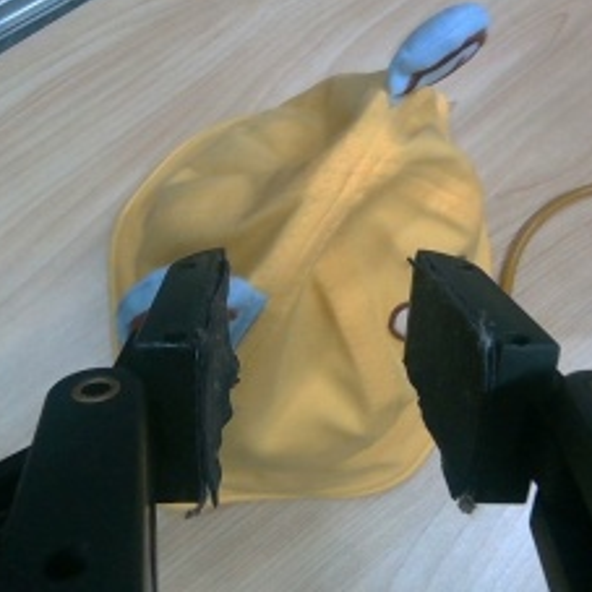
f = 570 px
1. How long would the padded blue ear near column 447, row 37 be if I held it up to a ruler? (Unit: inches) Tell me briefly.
Somewhere around 1.3 in.
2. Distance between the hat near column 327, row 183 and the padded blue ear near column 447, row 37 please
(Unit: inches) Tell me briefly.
They're about 2.3 in apart.
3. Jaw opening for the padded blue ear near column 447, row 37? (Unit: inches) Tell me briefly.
Around 0.6 in across.
